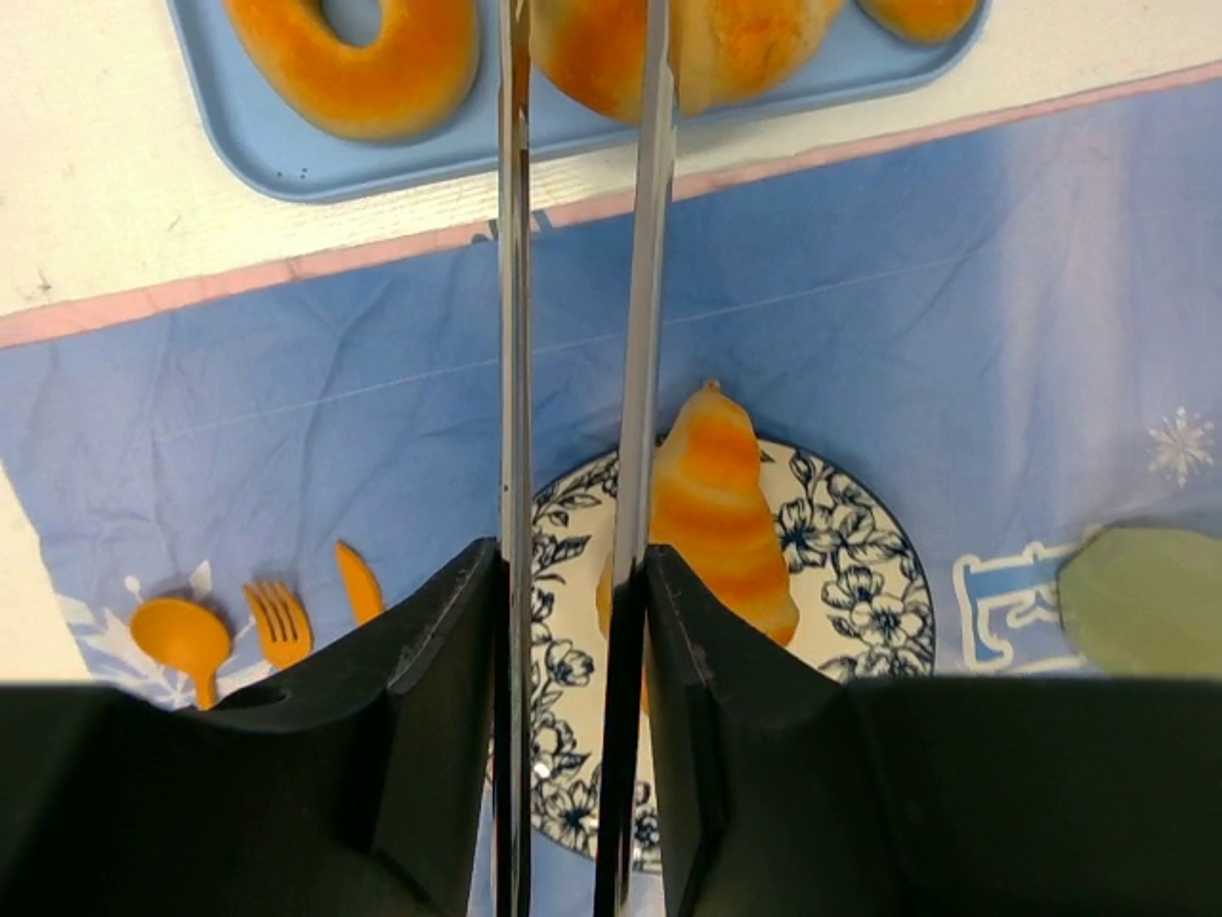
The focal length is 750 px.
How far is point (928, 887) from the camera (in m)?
0.03
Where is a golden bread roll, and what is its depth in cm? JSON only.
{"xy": [388, 90], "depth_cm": 25.9}
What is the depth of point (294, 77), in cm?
25.8
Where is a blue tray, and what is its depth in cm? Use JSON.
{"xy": [277, 153], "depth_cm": 29.1}
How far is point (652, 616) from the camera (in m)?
0.13
